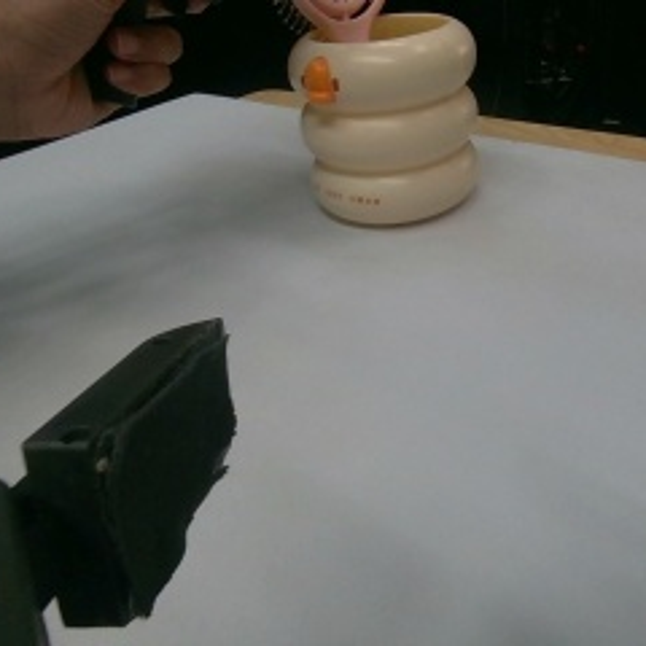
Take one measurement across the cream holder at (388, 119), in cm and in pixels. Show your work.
Physical size ≈ 9.5 cm
Edge pixels: (306, 139), (474, 102)
Size in the image = sqrt((474 - 306)^2 + (139 - 102)^2) = 172 px
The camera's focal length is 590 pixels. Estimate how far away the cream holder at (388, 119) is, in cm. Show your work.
Distance = focal length * physical size / size in the image = 590 * 9.5 / 172 = 32.6 cm
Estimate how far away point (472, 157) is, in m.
0.343
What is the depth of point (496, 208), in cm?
34.6
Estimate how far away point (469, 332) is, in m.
0.252
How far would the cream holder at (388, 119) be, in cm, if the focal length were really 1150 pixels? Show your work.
Distance = focal length * physical size / size in the image = 1150 * 9.5 / 172 = 63.5 cm
